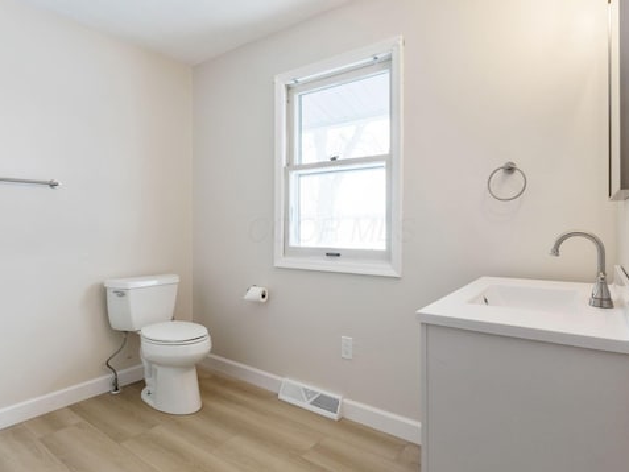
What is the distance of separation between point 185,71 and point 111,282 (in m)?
1.64

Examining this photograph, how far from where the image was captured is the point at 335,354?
213 cm

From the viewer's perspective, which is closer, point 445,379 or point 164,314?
point 445,379

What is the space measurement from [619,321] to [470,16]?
1.43 meters

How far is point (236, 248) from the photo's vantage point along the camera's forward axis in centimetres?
261

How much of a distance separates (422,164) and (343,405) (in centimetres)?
137

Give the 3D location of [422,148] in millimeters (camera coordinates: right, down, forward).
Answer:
(535, -433, 1800)

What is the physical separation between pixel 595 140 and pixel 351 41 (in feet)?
4.28

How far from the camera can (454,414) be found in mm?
1010

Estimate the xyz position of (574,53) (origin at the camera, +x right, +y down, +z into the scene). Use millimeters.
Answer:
(1038, -730, 1422)

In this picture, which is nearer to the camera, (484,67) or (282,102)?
(484,67)

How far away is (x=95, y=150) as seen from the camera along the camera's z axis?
2.40 metres

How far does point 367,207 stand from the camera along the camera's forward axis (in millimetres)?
2071

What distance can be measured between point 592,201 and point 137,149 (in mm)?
2625

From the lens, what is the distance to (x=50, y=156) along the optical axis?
2210 millimetres

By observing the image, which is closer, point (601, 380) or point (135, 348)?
point (601, 380)

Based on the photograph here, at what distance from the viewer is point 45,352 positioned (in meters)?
2.22

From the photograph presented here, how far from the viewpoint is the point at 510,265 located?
1583 mm

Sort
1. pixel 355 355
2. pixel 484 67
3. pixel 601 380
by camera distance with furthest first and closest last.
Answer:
pixel 355 355 → pixel 484 67 → pixel 601 380

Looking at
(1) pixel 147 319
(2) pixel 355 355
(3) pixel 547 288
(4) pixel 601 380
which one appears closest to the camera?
(4) pixel 601 380

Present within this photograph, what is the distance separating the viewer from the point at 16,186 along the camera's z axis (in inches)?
82.1

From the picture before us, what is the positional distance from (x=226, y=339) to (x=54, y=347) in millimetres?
992

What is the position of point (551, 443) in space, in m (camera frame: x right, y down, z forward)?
(0.57, 0.50, 0.87)
